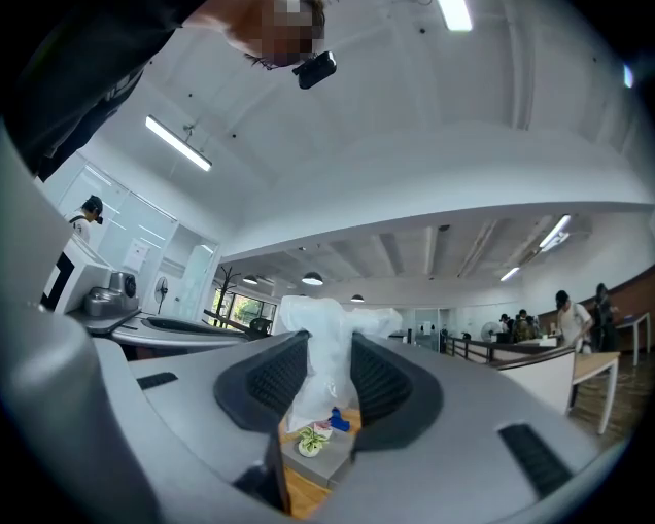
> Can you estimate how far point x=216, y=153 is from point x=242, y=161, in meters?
0.56 m
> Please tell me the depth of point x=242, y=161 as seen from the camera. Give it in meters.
2.39 m
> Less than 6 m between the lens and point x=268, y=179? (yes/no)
yes
